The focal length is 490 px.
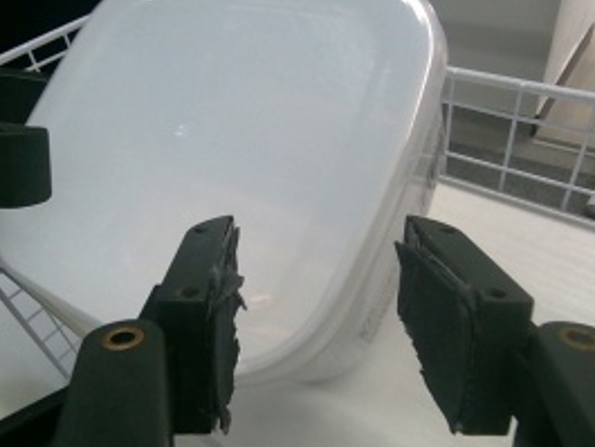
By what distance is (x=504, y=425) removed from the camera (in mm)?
79

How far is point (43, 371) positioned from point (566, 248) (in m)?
0.412

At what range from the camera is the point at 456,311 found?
3.14 inches

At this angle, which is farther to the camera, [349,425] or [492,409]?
[349,425]

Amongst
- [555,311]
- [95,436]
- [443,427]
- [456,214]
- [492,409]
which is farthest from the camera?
[456,214]

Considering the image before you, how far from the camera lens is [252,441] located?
0.475 feet

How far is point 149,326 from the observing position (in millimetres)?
67

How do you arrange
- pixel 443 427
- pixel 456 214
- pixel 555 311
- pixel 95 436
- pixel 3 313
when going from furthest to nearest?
pixel 3 313 → pixel 456 214 → pixel 555 311 → pixel 443 427 → pixel 95 436

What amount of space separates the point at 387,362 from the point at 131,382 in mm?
118

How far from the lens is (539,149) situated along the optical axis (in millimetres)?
1608

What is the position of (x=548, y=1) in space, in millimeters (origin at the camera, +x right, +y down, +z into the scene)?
(685, -607, 1358)

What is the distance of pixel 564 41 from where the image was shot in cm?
158.9

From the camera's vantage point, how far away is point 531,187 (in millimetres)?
1481

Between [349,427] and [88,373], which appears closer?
[88,373]

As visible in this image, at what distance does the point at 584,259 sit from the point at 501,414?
0.433 feet

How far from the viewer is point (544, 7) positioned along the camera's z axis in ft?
4.518

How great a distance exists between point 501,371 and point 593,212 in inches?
59.27

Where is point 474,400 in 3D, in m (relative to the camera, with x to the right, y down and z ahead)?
(0.028, 0.028, 0.078)

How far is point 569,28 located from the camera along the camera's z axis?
1.571 meters

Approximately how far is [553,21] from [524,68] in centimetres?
16.2

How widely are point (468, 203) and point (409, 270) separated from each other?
12.5 centimetres

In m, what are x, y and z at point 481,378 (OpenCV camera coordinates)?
(0.029, 0.024, 0.077)

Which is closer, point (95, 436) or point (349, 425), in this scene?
point (95, 436)
